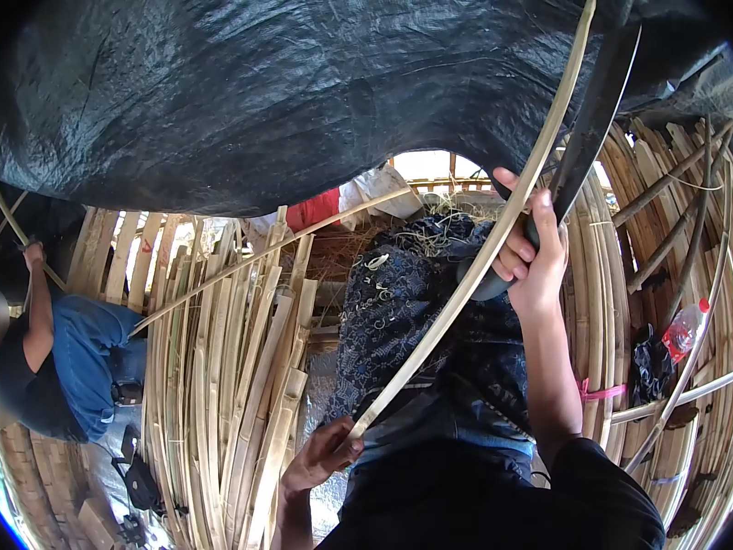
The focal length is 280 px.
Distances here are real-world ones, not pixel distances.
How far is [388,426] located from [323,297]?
74.2 centimetres

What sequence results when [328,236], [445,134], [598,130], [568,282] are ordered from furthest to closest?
[328,236], [445,134], [568,282], [598,130]

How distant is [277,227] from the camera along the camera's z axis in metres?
0.656

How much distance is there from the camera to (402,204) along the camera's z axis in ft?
3.568

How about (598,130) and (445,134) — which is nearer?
(598,130)

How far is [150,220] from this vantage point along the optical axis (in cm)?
80.9

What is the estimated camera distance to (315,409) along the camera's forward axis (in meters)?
0.563

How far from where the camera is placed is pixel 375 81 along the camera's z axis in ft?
1.427

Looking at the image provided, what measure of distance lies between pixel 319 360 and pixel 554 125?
60.4cm

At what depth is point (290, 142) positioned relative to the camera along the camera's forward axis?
0.539 metres

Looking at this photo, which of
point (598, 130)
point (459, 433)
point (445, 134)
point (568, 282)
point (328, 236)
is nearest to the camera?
point (598, 130)

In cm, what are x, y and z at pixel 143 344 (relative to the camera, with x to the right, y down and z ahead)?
(-71.6, 21.5, 67.0)

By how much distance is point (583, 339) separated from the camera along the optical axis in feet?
1.398

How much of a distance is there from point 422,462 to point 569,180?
433 mm

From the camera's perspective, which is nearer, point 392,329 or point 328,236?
point 392,329

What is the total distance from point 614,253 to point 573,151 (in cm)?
42.0

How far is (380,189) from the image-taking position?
3.313ft

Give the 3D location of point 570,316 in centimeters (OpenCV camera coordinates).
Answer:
(42.2, 8.3, 46.6)

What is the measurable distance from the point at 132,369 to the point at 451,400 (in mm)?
938

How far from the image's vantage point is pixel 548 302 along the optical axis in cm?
24.2

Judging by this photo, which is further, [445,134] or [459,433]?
[445,134]

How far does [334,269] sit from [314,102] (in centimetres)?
73.5

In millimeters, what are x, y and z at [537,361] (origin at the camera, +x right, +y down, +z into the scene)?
(206, 102, 283)
